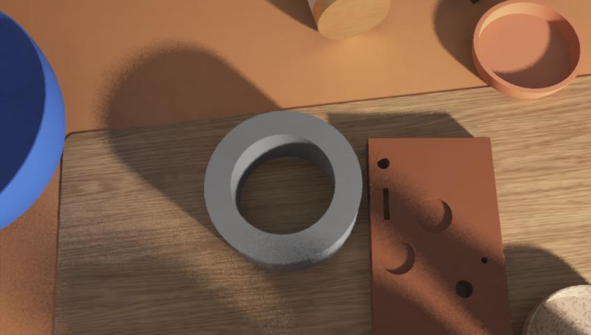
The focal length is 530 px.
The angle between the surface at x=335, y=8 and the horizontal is 90 deg.
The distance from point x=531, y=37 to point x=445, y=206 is 0.179 m.
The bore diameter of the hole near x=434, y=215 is 0.027 m.
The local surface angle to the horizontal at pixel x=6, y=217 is 76 deg.
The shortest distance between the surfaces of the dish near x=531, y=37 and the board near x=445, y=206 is 0.048 m.
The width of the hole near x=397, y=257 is 0.026 m.
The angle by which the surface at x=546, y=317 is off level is 0 deg.
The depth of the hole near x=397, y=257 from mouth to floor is 0.003 m.
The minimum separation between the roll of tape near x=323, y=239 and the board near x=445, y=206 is 0.007 m.
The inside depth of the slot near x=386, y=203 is 0.007 m.
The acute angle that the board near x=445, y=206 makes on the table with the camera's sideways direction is 89 deg.
